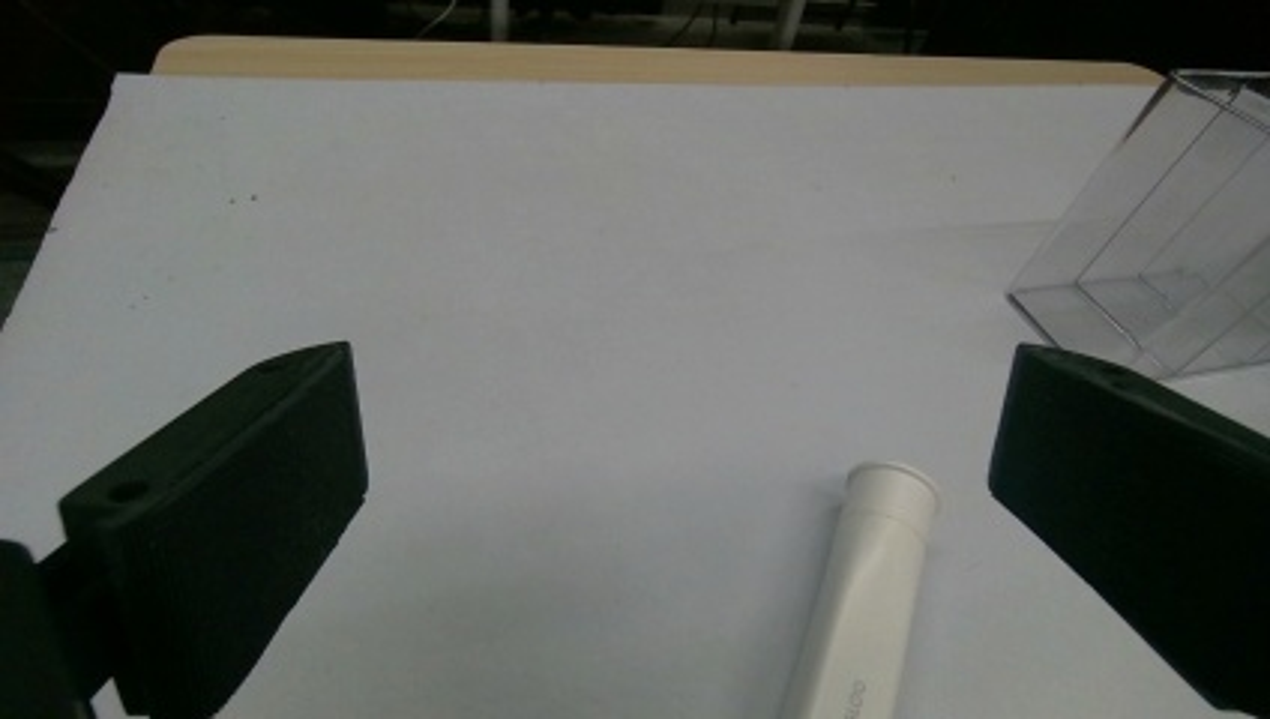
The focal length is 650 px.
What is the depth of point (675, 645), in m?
0.166
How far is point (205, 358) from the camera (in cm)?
20.5
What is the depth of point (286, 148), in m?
0.288
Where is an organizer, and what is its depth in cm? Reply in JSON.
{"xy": [1169, 238], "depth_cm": 24.1}
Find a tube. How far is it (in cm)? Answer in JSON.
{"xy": [867, 597], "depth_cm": 15.9}
